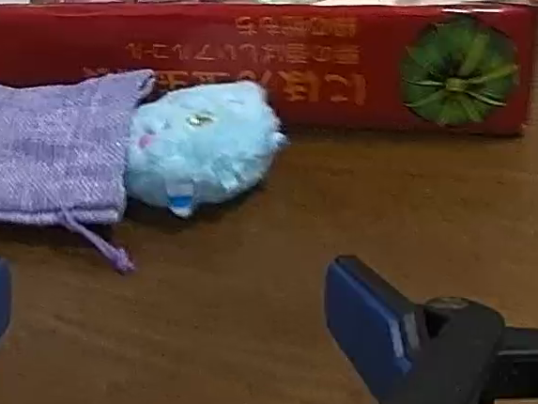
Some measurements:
- With only rightward moves allowed in the camera's view, which of the blue plush near <211, 145> or the purple pouch near <19, 154> should be moved to close the gap between them?
a. the purple pouch b. the blue plush
- a.
- Would pushing the purple pouch near <19, 154> away from the blue plush near <211, 145> send it rightward in this image?
a. yes b. no
- b.
